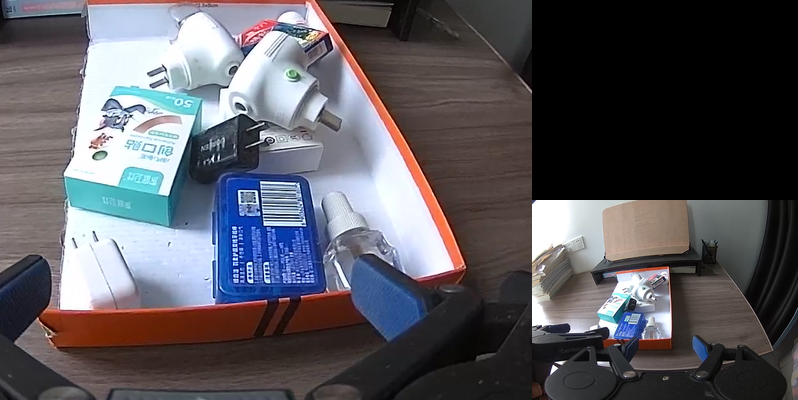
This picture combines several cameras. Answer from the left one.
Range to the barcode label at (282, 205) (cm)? About 27.0 centimeters
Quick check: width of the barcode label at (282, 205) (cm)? About 2.6 centimeters
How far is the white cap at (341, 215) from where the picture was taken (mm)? About 277 millimeters
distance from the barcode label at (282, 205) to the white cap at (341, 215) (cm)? About 4.0 centimeters
